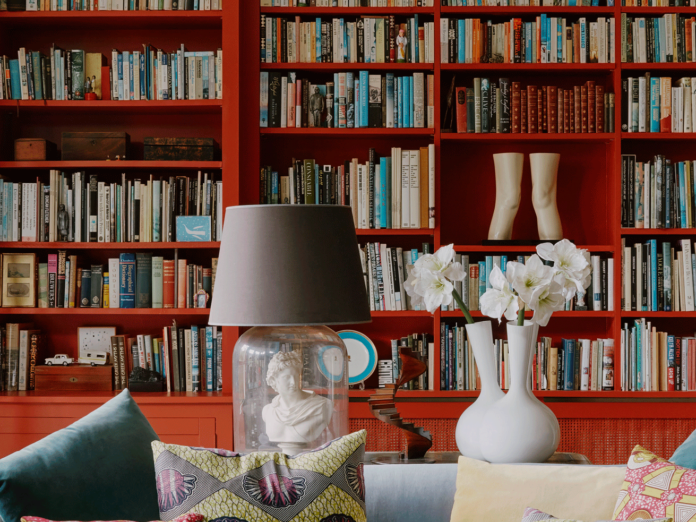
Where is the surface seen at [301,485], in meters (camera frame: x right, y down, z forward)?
(-0.10, 0.48, 2.26)

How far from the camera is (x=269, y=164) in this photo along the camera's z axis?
482 cm

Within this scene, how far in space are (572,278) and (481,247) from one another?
1959mm

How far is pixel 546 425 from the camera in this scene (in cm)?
255

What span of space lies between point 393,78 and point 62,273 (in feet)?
5.34

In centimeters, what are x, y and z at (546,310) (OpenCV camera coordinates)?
(48, 12, 254)

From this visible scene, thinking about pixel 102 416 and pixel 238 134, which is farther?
pixel 238 134

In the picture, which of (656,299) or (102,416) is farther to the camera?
(656,299)

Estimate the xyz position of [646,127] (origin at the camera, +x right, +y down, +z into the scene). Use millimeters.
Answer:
(1264, -564, 4495)

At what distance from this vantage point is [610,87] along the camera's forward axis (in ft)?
15.2

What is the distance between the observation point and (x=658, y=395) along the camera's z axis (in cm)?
441

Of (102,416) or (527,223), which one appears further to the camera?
(527,223)

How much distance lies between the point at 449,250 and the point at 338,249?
0.29m

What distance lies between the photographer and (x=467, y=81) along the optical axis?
468 centimetres

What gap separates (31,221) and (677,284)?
2745 millimetres

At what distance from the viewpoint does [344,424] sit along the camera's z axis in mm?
2774

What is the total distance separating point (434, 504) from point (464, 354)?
2063mm

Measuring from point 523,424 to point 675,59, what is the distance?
8.20 ft

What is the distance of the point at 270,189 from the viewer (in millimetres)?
4681

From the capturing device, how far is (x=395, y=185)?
4576 mm

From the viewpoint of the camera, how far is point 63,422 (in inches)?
177
